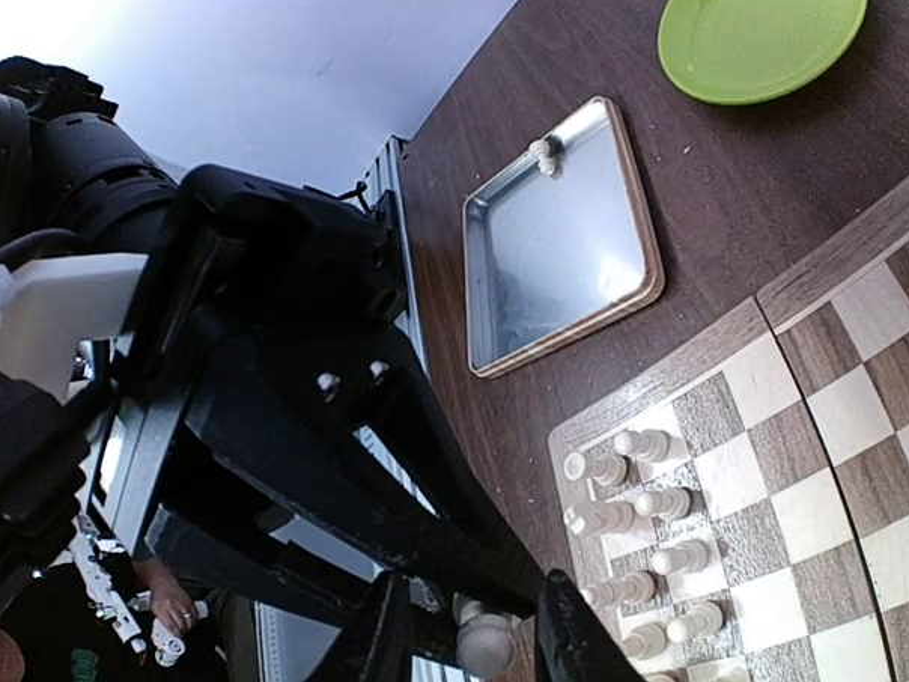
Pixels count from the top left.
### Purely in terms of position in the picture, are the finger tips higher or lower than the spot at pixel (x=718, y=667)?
higher

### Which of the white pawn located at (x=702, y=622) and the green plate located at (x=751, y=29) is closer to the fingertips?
white pawn

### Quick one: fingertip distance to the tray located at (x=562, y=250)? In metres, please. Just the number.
0.290

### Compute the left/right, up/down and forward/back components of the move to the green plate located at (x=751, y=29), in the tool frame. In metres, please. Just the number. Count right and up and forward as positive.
[0.177, 0.152, 0.238]

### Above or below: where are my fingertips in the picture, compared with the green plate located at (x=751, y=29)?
below

